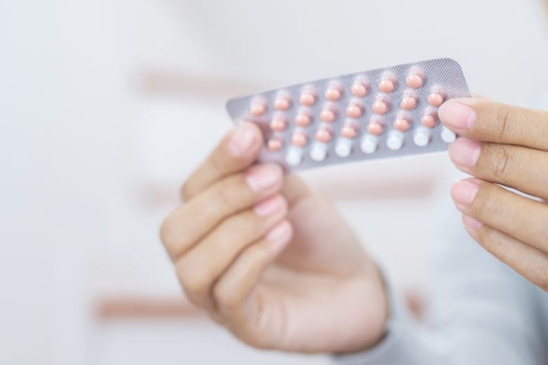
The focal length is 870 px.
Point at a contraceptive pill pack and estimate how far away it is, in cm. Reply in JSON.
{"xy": [355, 115], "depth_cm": 34.1}
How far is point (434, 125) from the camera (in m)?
0.327
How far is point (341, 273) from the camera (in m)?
0.438
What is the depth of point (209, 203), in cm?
37.1
